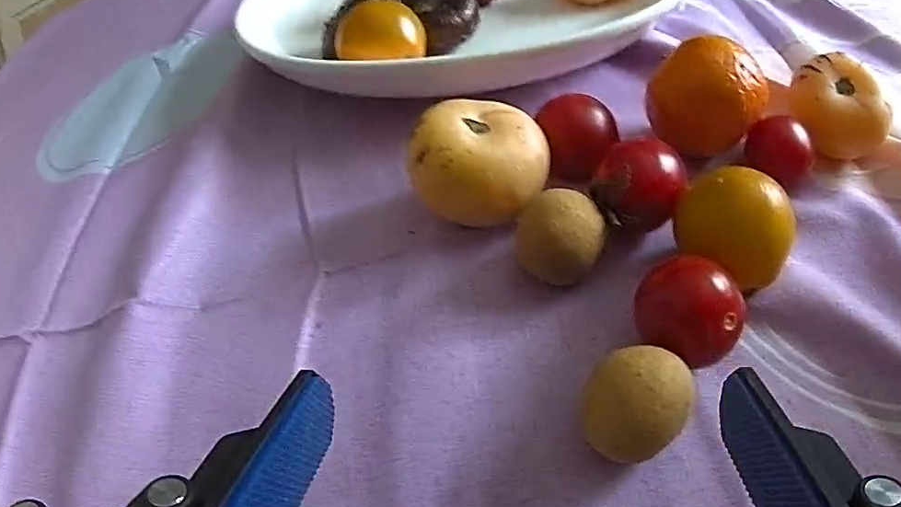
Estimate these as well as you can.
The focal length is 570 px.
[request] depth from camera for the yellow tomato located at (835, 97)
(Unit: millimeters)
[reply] About 196 mm
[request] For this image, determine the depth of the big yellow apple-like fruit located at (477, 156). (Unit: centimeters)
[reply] About 17.0 cm
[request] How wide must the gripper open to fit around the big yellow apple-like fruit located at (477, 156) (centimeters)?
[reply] About 4.5 cm
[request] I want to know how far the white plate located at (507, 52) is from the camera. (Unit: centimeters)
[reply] About 20.7 cm
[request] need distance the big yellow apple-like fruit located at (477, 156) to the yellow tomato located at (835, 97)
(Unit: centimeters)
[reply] About 14.2 cm
